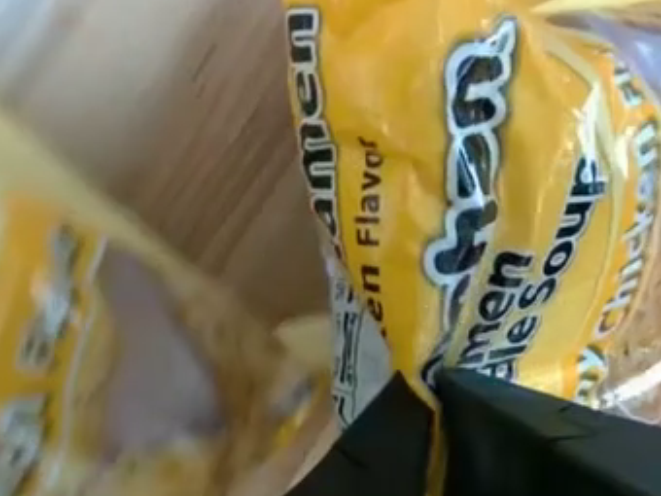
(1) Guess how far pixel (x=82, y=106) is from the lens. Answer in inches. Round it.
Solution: I'd estimate 5 inches.
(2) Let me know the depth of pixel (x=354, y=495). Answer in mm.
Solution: Looks like 62 millimeters.
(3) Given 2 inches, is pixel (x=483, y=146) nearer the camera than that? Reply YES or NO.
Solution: NO.
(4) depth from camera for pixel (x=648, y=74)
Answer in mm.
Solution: About 105 millimeters from the camera.
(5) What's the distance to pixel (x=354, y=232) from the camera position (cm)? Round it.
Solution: It's about 9 centimeters away.
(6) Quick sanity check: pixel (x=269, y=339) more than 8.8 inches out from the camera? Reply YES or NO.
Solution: NO.
